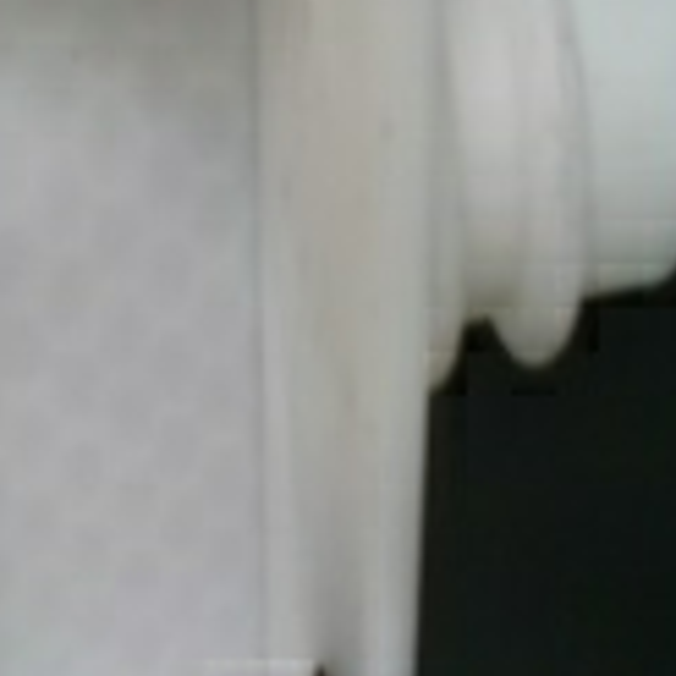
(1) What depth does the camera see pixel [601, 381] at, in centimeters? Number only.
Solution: 12.5
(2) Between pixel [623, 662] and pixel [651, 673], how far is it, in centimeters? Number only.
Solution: 0.6
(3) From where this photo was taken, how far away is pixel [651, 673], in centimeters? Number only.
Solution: 14.5
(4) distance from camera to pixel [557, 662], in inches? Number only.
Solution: 5.4
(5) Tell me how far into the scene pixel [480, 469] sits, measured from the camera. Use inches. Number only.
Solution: 4.8
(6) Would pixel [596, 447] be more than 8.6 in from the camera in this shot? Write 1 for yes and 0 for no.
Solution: 0
